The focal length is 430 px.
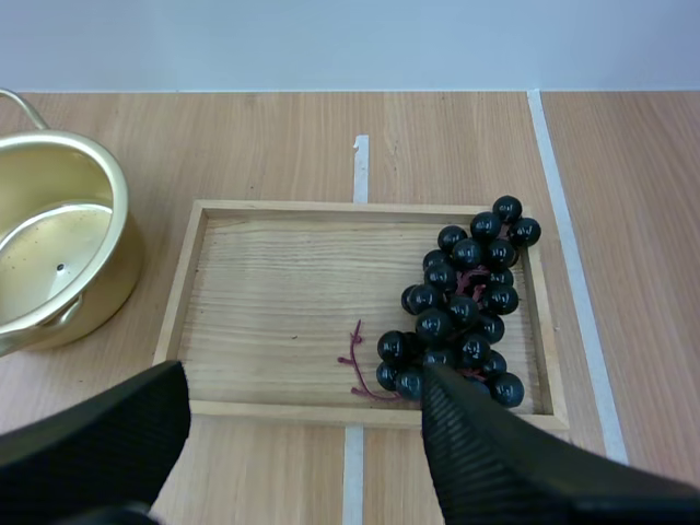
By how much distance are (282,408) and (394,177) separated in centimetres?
21.0

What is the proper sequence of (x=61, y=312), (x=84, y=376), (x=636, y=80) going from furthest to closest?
(x=636, y=80) → (x=84, y=376) → (x=61, y=312)

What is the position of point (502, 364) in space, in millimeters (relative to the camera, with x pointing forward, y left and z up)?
(250, -87, -58)

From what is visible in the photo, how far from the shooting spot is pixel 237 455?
26.9 centimetres

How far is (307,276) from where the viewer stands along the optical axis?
0.316 m

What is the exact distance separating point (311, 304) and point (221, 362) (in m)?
0.073

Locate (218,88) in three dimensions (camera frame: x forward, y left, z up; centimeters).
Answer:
(41.9, 13.6, 17.7)

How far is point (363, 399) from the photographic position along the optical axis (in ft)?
0.898

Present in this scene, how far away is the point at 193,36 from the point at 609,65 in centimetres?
37.4

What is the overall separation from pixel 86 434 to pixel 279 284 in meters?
0.239

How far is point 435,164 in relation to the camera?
0.370m

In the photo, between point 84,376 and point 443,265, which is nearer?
point 443,265

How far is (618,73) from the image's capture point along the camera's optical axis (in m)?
0.389

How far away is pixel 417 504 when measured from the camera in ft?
0.830

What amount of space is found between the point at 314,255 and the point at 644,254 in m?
0.254

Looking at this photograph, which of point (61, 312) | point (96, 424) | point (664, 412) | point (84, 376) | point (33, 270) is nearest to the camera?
point (96, 424)

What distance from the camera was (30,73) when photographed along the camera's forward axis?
0.413 metres

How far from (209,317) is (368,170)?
18.0 cm

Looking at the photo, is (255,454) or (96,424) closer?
(96,424)

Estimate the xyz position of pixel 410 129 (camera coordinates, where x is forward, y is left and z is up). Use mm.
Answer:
(390, -51, 126)

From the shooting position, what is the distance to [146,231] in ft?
1.141

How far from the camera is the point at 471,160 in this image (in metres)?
0.371

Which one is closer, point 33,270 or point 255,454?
point 255,454
